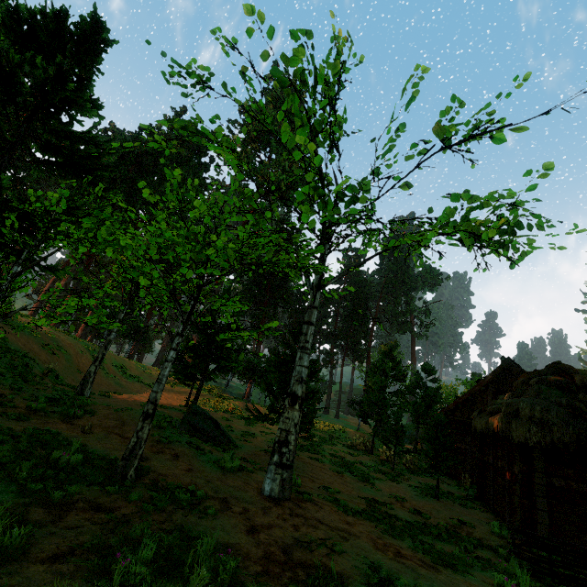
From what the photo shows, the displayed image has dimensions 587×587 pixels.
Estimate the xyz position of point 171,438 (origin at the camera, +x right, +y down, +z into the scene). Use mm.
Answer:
(-4076, 4876, 9844)

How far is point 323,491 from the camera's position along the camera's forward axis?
34.9ft

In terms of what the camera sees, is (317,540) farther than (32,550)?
Yes

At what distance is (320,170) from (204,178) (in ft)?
142

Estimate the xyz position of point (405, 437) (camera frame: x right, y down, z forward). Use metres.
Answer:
(16.62, 21.36, 43.41)

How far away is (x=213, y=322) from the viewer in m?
19.9

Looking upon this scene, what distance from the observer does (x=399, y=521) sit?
30.3 ft

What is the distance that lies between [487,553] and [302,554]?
7.59m

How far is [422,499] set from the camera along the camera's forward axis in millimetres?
12805

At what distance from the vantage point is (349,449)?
77.5 ft

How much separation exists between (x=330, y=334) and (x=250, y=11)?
172 ft

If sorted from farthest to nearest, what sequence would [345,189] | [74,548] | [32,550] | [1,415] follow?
[1,415] > [345,189] > [74,548] > [32,550]

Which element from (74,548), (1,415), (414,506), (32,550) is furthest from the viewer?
(414,506)

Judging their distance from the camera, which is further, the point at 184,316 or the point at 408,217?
the point at 408,217

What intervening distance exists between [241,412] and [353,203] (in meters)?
26.4

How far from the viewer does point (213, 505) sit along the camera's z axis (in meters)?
5.91

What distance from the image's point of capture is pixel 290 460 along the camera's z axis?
25.5ft

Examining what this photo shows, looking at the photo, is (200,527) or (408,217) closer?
(200,527)

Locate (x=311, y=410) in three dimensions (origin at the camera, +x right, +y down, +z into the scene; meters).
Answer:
(0.94, 6.14, 15.41)

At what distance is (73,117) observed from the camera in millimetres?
10336

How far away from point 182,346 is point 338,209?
49.2 feet

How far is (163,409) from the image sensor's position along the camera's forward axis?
62.7 ft

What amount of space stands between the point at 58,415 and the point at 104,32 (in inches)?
557
